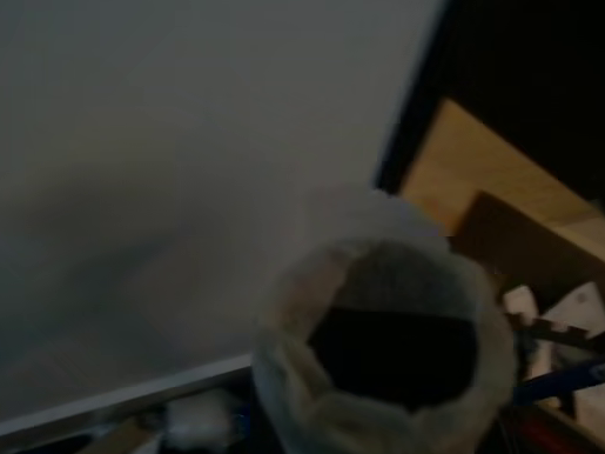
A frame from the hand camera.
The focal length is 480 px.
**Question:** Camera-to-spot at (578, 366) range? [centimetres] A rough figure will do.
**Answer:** Along the camera's viewing axis, the spot at (578, 366) is 43 cm out.

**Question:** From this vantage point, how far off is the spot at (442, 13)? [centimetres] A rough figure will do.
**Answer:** In this image, the depth of the spot at (442, 13) is roughly 24 cm.

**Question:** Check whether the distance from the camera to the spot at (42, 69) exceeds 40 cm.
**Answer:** no

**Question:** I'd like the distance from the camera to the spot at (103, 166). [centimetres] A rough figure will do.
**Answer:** The spot at (103, 166) appears at a camera distance of 26 cm.

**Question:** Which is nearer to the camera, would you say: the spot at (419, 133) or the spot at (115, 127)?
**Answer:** Measured from the camera, the closer of the spot at (419, 133) and the spot at (115, 127) is the spot at (115, 127).

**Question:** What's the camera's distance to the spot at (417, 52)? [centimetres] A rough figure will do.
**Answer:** Along the camera's viewing axis, the spot at (417, 52) is 26 cm out.

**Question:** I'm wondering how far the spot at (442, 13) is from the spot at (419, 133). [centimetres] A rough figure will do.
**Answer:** A straight line from the spot at (419, 133) to the spot at (442, 13) would be 10 cm long.

